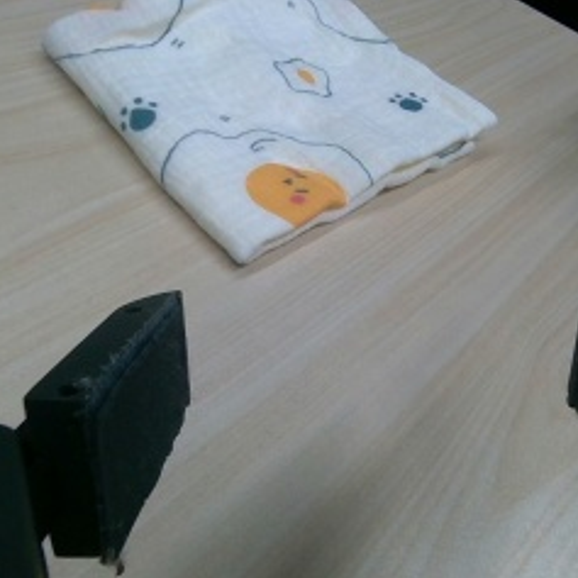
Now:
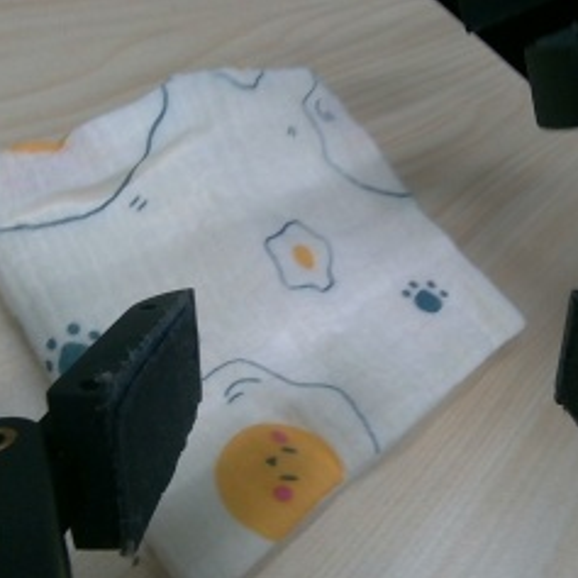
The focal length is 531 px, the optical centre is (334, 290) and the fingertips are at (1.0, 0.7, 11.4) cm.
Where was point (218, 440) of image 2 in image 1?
[247, 168]
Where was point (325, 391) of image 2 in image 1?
[328, 147]
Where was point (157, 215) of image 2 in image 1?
[192, 50]
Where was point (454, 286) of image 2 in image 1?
[433, 95]
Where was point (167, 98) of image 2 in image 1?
out of view
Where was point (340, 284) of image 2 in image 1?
[336, 94]
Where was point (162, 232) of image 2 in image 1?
[196, 59]
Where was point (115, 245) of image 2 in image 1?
[164, 63]
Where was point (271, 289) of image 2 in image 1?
[282, 90]
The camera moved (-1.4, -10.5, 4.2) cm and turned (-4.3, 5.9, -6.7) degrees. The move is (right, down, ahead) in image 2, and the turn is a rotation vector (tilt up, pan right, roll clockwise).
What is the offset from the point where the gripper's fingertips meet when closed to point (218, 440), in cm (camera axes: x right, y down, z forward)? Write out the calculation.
Same point in image 1: (247, 168)
Lens distortion: small
With the camera's turn undone = (247, 168) rotated by (4.3, -5.9, 6.7) degrees = (205, 109)
Disparity in y = 109 − 440 = -331 px
Pixels from centre = 109 − 290 = -181 px
Depth = (focal length × move down − pixels from centre × move ahead) ÷ disparity = (531 × (-10.5) − (-181) × 4.2) ÷ (-331) = (-5575.5 − (-760.2)) ÷ (-331) = -4815.3 ÷ (-331) = 14.5 cm
Right of the camera = (x − centre x) × depth ÷ focal length = (218 − 334) × 14.5 ÷ 531 = -3.2 cm
Down from the camera = (y − centre y) × depth ÷ focal length = (440 − 290) × 14.5 ÷ 531 = 4.1 cm
From the fingertips = (right, down, depth) − fingertips = (-3.2, 4.1, 14.5) − (1.0, 0.7, 11.4) = (-4.2, 3.4, 3.1) cm
Would closing now pinch that exact spot? no
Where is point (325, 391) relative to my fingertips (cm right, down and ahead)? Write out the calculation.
Same point in image 1: (328, 147)
Lens distortion: small
With the camera's turn undone = (328, 147) rotated by (4.3, -5.9, 6.7) degrees = (292, 100)
Disparity in y = 100 − 391 = -291 px
Pixels from centre = 100 − 290 = -190 px
Depth = (focal length × move down − pixels from centre × move ahead) ÷ disparity = (531 × (-10.5) − (-190) × 4.2) ÷ (-291) = (-5575.5 − (-798)) ÷ (-291) = -4777.5 ÷ (-291) = 16.4 cm
Right of the camera = (x − centre x) × depth ÷ focal length = (325 − 334) × 16.4 ÷ 531 = -0.3 cm
Down from the camera = (y − centre y) × depth ÷ focal length = (391 − 290) × 16.4 ÷ 531 = 3.1 cm
From the fingertips = (right, down, depth) − fingertips = (-0.3, 3.1, 16.4) − (1.0, 0.7, 11.4) = (-1.3, 2.4, 5.0) cm
Would closing now pinch that exact spot? no
